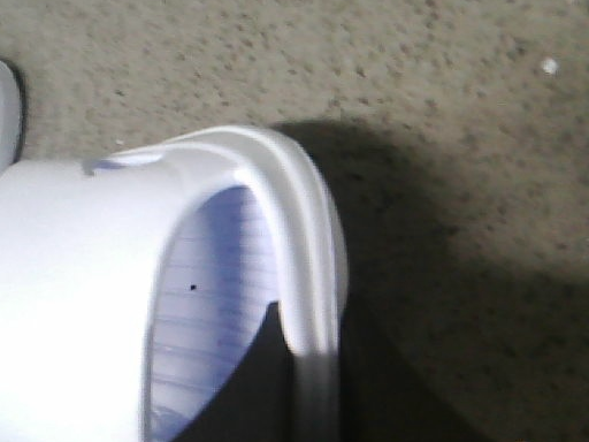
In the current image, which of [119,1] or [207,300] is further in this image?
[119,1]

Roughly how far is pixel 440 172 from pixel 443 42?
37mm

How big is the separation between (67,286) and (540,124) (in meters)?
0.116

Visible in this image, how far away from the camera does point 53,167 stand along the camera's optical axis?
0.145 meters

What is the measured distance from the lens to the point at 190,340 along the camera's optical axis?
143mm

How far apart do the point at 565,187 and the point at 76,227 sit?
113 mm

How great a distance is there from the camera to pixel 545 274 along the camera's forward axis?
0.435ft

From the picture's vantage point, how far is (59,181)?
140 millimetres

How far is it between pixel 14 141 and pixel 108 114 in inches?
2.68

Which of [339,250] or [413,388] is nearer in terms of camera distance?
[413,388]

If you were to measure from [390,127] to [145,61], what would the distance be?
4.99 inches

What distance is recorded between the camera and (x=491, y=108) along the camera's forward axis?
0.144 meters

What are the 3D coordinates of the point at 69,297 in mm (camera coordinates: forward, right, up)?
(125, -48, -16)

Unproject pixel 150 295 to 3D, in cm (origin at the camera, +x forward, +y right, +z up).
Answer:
(11.5, -2.9, -1.5)

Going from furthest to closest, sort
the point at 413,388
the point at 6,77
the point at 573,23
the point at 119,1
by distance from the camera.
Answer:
the point at 6,77
the point at 119,1
the point at 573,23
the point at 413,388

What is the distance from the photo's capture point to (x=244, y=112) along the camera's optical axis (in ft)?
0.661

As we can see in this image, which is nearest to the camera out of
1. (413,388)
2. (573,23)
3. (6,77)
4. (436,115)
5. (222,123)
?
(413,388)

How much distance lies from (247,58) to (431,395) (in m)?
0.153

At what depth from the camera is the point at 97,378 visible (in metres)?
0.118

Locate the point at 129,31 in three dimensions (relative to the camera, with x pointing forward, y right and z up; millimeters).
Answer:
(249, -73, 84)

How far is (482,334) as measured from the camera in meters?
0.141

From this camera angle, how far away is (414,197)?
0.156 meters

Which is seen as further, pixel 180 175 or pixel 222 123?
pixel 222 123
